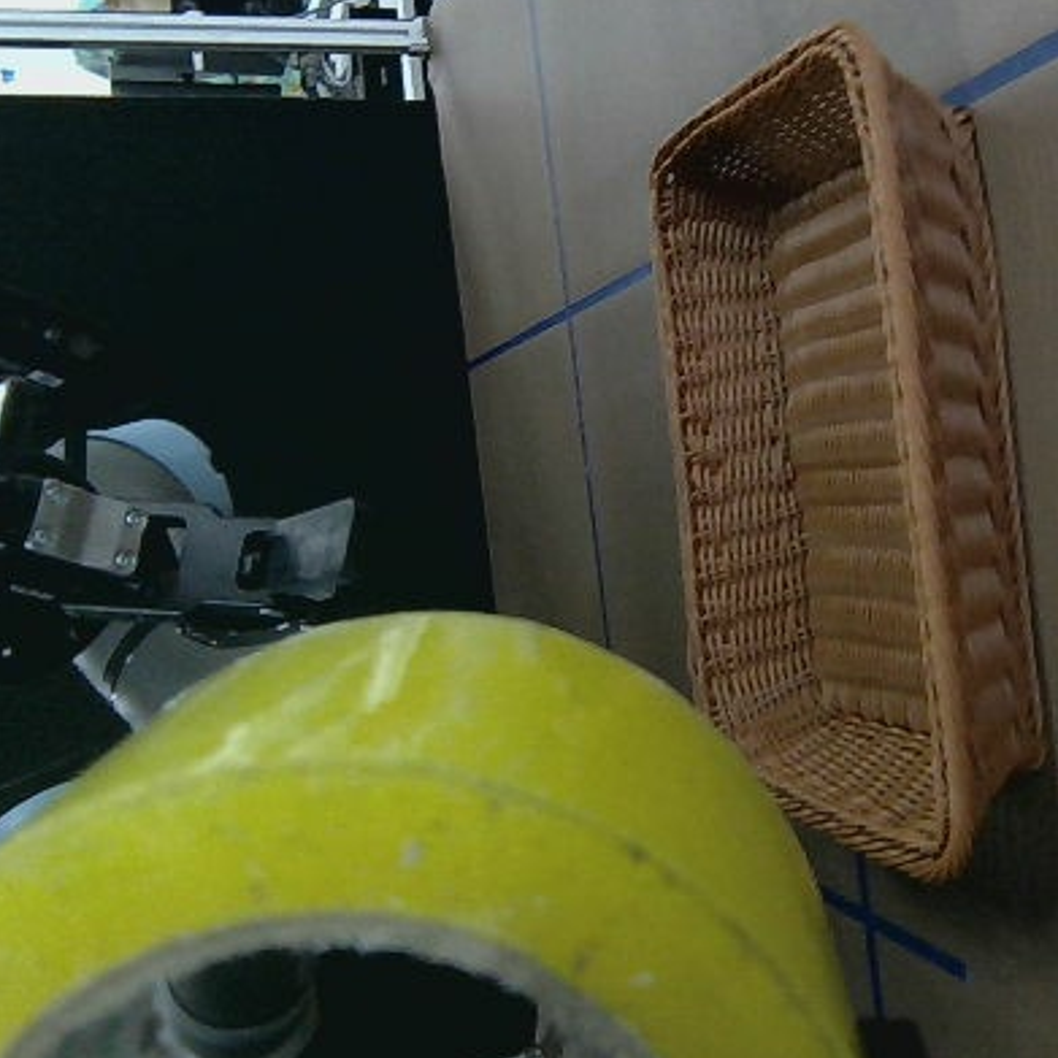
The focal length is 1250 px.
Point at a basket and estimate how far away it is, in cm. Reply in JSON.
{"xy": [823, 255], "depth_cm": 63.5}
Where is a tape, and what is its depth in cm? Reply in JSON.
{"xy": [469, 791], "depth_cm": 9.9}
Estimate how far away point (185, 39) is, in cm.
135.3
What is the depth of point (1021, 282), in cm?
51.2
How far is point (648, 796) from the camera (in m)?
0.11
